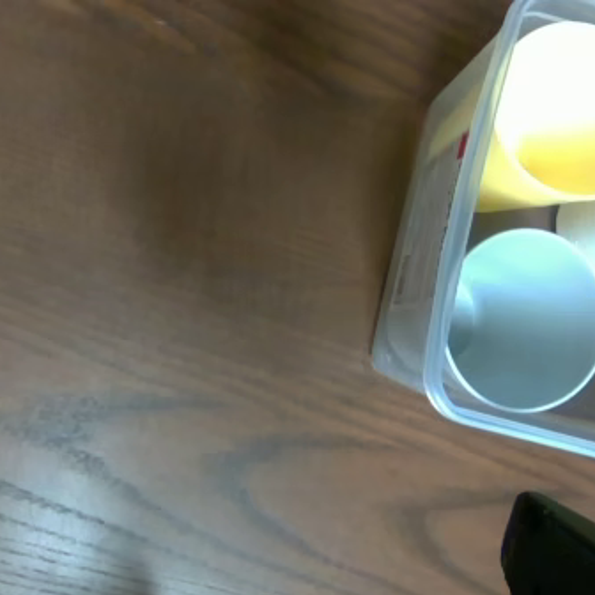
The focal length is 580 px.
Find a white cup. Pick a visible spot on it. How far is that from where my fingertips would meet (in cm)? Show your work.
Where the fingertips would meet: at (216, 523), depth ≈ 9.5 cm
White cup: at (530, 324), depth ≈ 27.9 cm
Forward = object depth − fingertip depth = 27.9 − 9.5 = 18.4 cm
Right of the fingertips ≈ 15.1 cm
Down from the fingertips ≈ -3.1 cm
Total distance = √(forward² + right² + down²) = √(18.4² + 15.1² + (-3.1)²) = 24.0 cm
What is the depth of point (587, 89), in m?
0.256
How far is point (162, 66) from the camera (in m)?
0.309
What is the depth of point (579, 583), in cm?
7.3
